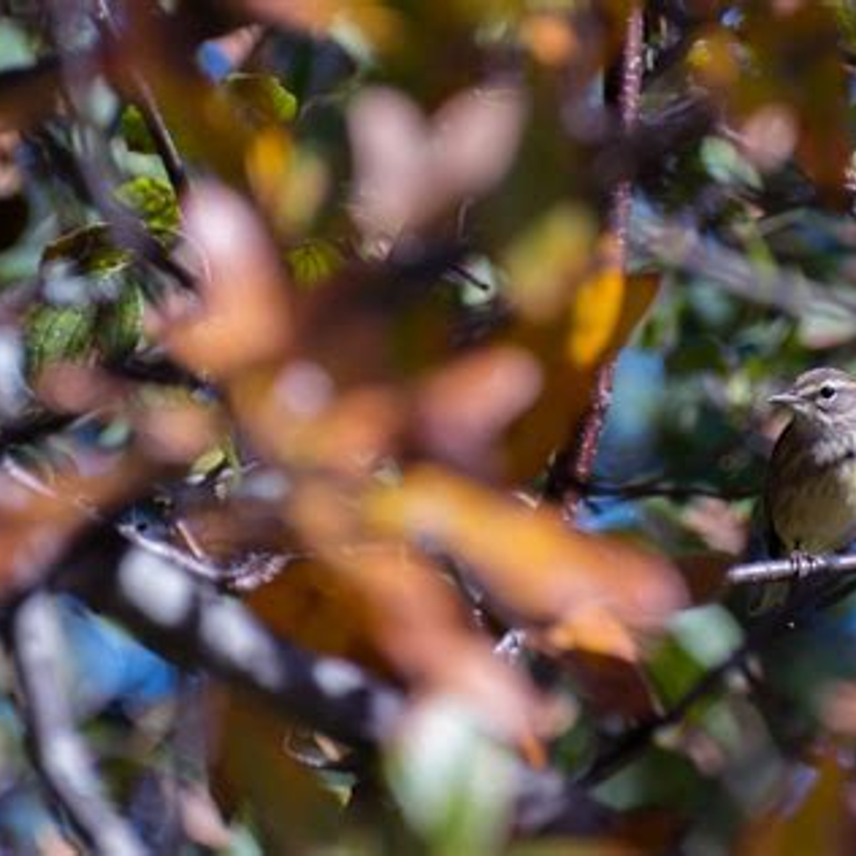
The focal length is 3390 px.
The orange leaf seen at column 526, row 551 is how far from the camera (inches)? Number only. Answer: 30.1
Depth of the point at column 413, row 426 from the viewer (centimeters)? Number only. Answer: 77.5
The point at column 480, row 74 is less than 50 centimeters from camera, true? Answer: No
